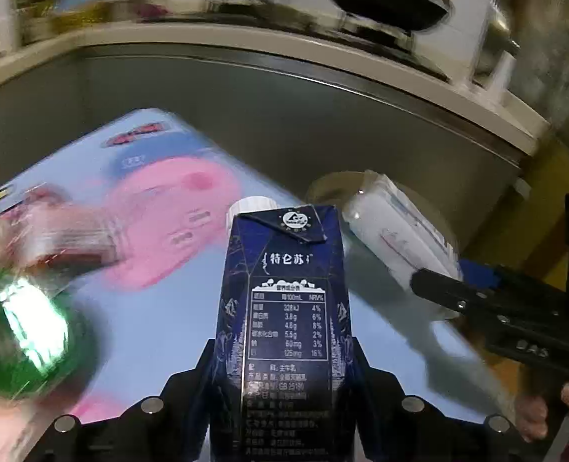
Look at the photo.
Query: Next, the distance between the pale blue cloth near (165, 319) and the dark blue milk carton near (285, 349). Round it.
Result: roughly 15 centimetres
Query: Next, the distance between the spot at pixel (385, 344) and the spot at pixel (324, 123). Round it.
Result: roughly 49 centimetres
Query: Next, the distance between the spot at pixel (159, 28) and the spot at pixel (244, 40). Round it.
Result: roughly 21 centimetres
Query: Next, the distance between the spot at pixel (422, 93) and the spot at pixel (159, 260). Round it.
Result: roughly 53 centimetres
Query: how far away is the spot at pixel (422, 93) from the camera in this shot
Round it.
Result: roughly 50 centimetres
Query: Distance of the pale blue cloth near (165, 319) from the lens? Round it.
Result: roughly 21 centimetres
